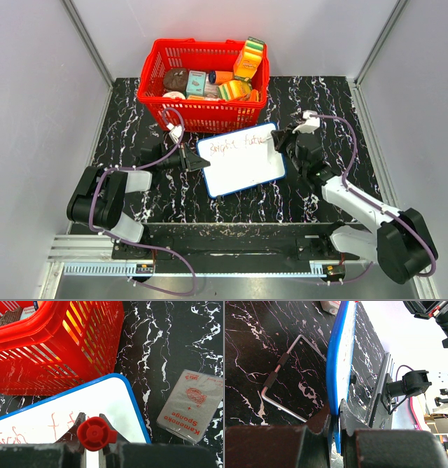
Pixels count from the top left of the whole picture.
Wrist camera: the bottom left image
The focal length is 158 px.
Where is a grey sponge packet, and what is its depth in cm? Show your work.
Position in the image: (190, 406)
Edge pixels: (176, 435), (207, 374)
Span in pixels = sqrt((207 - 176)^2 + (435 - 374)^2) = 68 px
Real span ≈ 11.4 cm
Depth = focal length * real span / span in pixels = 158 * 11.4 / 68 = 26.5 cm
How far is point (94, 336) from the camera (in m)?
0.263
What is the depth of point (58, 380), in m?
0.298
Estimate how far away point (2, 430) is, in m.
0.256
